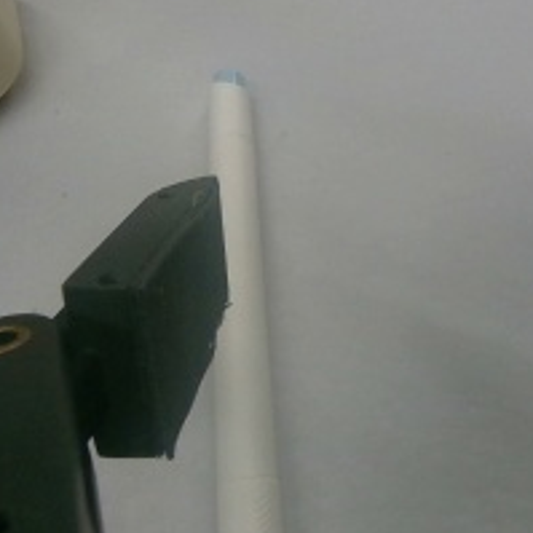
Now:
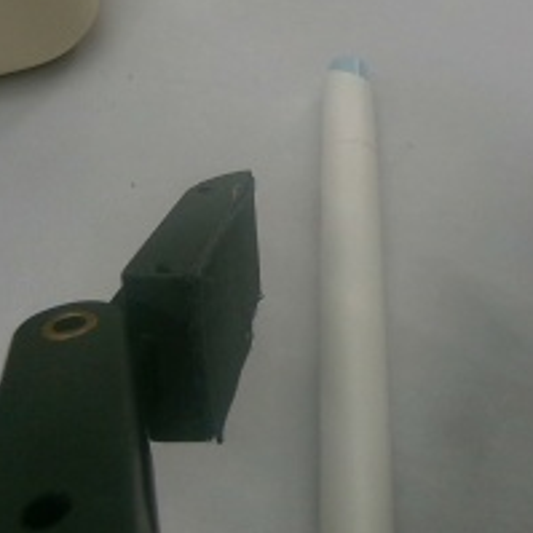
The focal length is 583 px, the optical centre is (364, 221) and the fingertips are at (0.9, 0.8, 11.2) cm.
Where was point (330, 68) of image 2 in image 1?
[213, 80]
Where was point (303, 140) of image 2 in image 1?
[197, 148]
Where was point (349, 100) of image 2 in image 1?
[229, 107]
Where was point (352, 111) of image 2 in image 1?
[231, 116]
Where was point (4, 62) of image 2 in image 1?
out of view
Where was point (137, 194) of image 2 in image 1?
[70, 208]
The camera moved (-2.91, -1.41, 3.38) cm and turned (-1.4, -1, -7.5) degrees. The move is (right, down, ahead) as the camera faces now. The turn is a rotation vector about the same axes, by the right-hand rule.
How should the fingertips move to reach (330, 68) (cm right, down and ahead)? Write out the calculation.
Same point in image 1: (213, 80)
Lens distortion: small
With the camera's turn undone = (213, 80) rotated by (1.4, 1, 7.5) degrees = (243, 48)
Shift in x = 243 - 330 = -87 px
Pixels from centre = 243 - 364 = -121 px
Depth = (focal length * move right - pixels from centre * move ahead) / shift = (583 * (-2.91) - (-121) * 3.38) / (-87) = (-1696.53 - (-408.98)) / (-87) = -1287.55 / (-87) = 14.8 cm
Right of the camera = (x - centre x) * depth / focal length = (330 - 364) * 14.8 / 583 = -0.9 cm
Down from the camera = (y - centre y) * depth / focal length = (68 - 221) * 14.8 / 583 = -3.9 cm
Offset = (right, down, depth) - fingertips = (-0.9, -3.9, 14.8) - (0.9, 0.8, 11.2) = (-1.8, -4.7, 3.6) cm
Would closing now pinch that exact spot? no
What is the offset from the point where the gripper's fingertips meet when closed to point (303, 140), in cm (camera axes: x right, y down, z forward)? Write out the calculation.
Same point in image 1: (197, 148)
Lens distortion: small
With the camera's turn undone = (197, 148) rotated by (1.4, 1, 7.5) degrees = (219, 113)
Shift in x = 219 - 303 = -84 px
Pixels from centre = 219 - 364 = -145 px
Depth = (focal length * move right - pixels from centre * move ahead) / shift = (583 * (-2.91) - (-145) * 3.38) / (-84) = (-1696.53 - (-490.1)) / (-84) = -1206.43 / (-84) = 14.4 cm
Right of the camera = (x - centre x) * depth / focal length = (303 - 364) * 14.4 / 583 = -1.5 cm
Down from the camera = (y - centre y) * depth / focal length = (140 - 221) * 14.4 / 583 = -2.0 cm
Offset = (right, down, depth) - fingertips = (-1.5, -2.0, 14.4) - (0.9, 0.8, 11.2) = (-2.4, -2.8, 3.2) cm
Would closing now pinch that exact spot? no
